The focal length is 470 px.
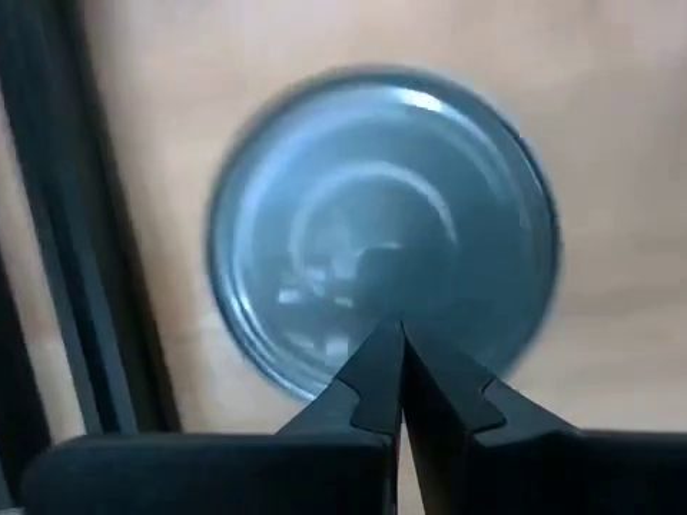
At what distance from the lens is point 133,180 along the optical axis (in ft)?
0.518

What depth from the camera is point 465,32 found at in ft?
0.424

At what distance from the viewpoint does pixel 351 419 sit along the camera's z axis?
2.38 inches

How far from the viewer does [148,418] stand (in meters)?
0.154

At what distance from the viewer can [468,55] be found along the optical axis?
0.425 feet

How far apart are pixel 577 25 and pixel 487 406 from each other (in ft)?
0.368

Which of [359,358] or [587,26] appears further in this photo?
[587,26]

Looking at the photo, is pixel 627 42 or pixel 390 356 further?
pixel 627 42

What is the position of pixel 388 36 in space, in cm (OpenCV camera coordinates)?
(1.3, -6.4, 13.3)

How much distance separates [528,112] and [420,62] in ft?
0.111

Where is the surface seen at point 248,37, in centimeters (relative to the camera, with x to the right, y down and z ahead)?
(-2.9, -6.7, 14.3)

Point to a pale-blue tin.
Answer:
[382, 229]

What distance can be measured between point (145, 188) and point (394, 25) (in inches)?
3.73

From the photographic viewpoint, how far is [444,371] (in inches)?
2.98

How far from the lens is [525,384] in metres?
0.136

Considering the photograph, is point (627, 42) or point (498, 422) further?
point (627, 42)

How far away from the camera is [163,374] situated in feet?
0.514
